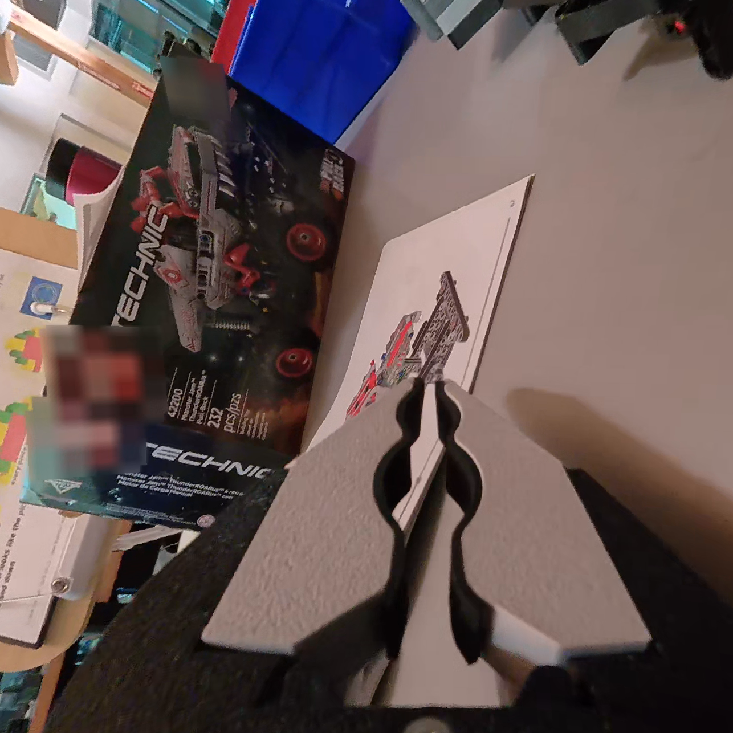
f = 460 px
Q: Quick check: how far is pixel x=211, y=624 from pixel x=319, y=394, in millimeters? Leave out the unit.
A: 261
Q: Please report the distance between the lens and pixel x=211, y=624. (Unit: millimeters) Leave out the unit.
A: 65
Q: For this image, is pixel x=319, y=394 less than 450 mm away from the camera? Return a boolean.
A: True
